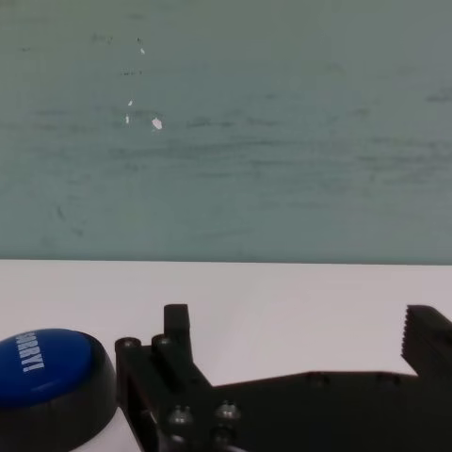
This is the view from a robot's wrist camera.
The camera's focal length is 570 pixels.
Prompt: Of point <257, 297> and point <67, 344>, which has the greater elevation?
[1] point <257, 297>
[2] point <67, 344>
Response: 2

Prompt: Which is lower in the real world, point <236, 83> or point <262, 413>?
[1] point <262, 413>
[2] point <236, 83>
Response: 1

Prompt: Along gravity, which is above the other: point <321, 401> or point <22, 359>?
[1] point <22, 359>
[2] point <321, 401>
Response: 2

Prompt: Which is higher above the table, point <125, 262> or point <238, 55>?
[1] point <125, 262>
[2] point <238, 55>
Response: 2

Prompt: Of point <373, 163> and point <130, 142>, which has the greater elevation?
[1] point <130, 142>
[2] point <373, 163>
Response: 1

